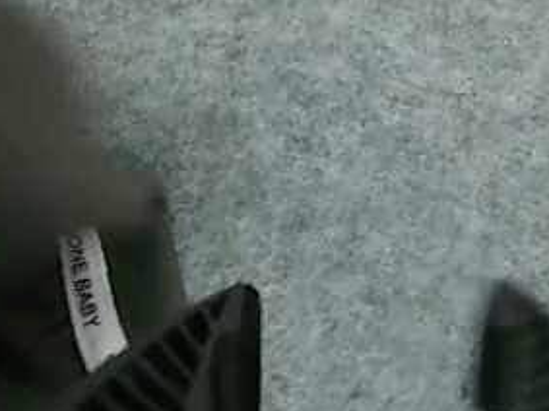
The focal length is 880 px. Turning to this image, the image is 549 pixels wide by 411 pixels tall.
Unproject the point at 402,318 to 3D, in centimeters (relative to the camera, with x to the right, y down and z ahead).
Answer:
(3.5, 3.1, 24.1)

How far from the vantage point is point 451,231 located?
24.8cm

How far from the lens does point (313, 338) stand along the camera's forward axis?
235mm

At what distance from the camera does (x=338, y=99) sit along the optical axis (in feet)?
0.83

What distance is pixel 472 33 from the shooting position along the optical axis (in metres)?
0.27

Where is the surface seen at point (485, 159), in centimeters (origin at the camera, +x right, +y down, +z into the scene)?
(6.2, -1.3, 25.5)

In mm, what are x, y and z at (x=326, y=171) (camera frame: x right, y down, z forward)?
(15, -10, 248)

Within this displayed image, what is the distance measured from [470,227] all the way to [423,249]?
16mm

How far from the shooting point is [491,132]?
258 millimetres

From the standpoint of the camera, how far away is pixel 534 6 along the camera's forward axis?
0.27 meters

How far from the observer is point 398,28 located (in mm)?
263

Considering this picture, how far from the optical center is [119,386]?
105mm

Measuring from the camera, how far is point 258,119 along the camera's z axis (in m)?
0.25
